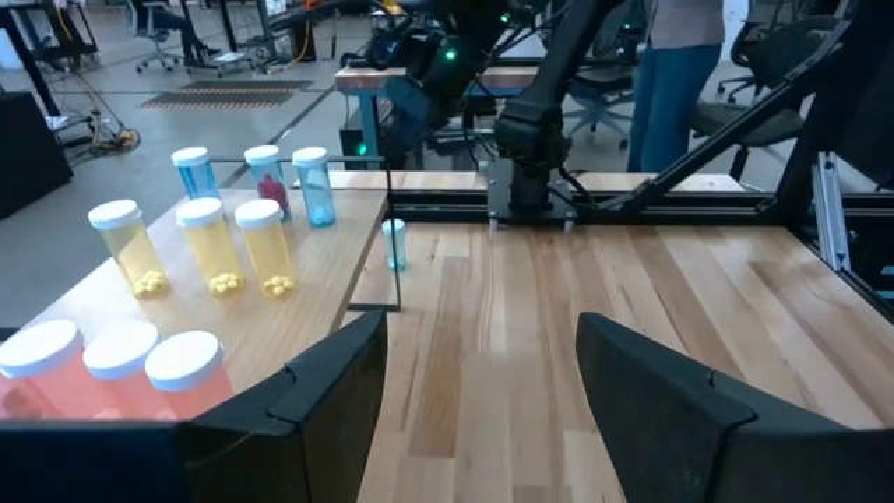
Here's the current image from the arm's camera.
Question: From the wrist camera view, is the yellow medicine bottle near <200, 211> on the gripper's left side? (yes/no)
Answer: Yes

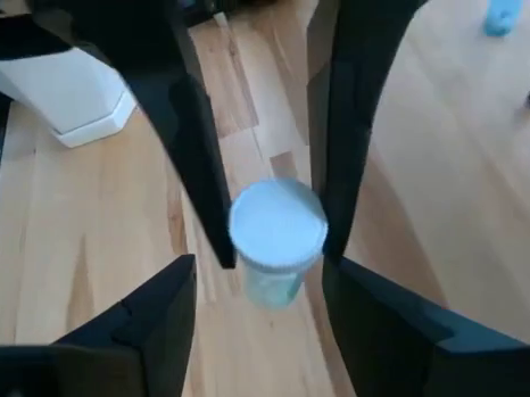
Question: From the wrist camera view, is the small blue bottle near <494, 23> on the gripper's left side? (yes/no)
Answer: No

